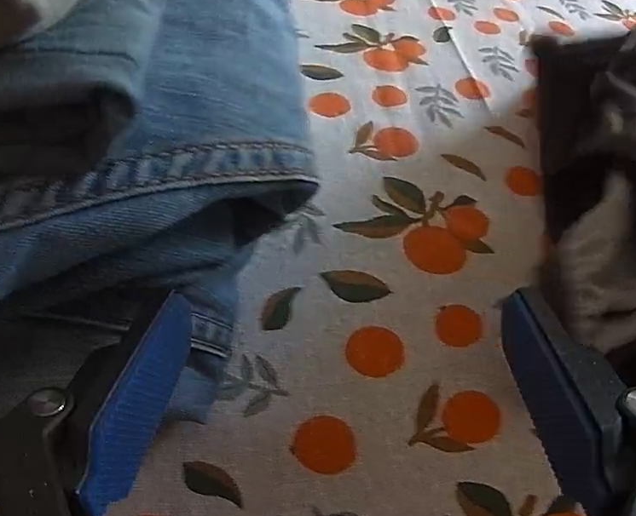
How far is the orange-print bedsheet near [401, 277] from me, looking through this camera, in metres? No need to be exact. 0.21
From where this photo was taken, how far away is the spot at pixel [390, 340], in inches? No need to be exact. 8
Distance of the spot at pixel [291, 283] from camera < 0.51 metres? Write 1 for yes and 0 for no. 1
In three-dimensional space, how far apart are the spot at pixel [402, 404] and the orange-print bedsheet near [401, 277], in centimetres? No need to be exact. 5
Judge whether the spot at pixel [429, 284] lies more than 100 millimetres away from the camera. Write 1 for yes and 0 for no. 1
